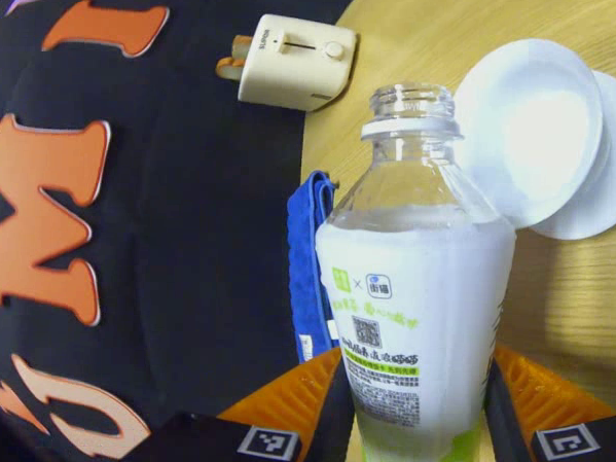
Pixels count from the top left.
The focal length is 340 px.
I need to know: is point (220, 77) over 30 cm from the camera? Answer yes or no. Yes
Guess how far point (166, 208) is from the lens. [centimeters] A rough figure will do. 58 cm
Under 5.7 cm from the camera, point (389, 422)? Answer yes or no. No
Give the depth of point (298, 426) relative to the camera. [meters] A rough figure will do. 0.08 m
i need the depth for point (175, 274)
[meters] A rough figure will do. 0.57 m
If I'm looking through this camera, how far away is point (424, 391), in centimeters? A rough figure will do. 9 cm
